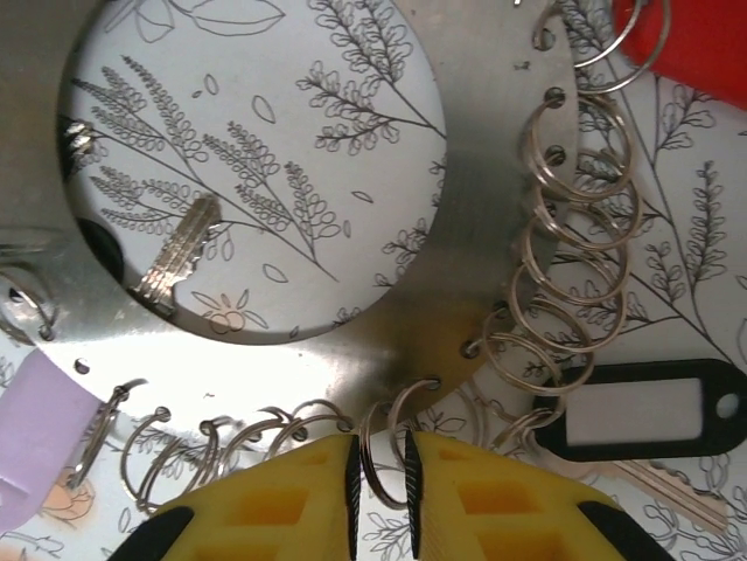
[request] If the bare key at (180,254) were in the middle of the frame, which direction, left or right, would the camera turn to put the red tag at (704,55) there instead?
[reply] right
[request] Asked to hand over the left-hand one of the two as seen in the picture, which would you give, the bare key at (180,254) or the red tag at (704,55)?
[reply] the bare key
